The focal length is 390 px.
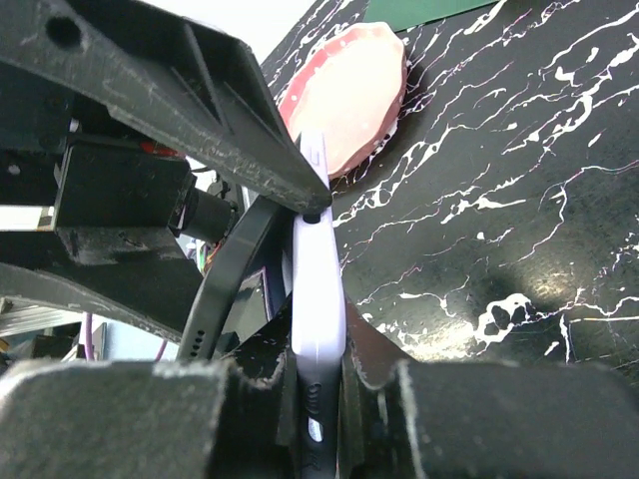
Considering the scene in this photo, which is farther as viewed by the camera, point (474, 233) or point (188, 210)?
point (188, 210)

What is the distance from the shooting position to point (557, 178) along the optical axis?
0.27 m

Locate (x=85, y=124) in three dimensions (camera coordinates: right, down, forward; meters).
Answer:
(-0.093, -0.047, 0.152)

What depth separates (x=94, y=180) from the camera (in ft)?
0.52

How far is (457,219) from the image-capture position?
0.31 meters

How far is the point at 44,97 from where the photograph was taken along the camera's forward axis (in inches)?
4.99

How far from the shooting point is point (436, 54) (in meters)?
0.38

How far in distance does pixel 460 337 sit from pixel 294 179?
0.706ft

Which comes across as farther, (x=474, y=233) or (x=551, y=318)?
(x=474, y=233)

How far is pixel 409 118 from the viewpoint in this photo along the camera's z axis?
0.38 meters

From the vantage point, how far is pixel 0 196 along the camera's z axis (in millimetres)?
155

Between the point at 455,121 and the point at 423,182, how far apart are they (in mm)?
59

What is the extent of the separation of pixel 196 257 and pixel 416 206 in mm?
369

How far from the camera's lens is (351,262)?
371 mm

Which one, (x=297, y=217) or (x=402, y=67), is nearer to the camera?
(x=297, y=217)

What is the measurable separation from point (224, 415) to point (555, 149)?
304 mm

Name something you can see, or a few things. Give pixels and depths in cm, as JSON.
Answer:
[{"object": "pink plate", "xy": [349, 90], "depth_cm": 43.9}, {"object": "pale lavender phone case", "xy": [318, 269], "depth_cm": 9.6}]

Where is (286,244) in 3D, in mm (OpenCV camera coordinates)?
(-11, 0, 121)
